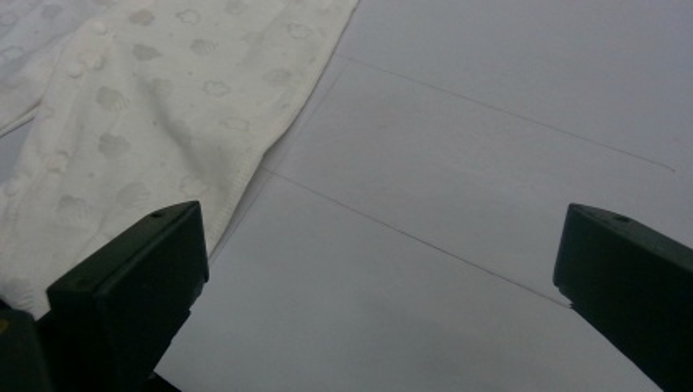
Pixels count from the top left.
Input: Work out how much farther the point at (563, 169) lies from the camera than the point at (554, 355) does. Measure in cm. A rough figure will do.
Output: 4 centimeters, approximately.
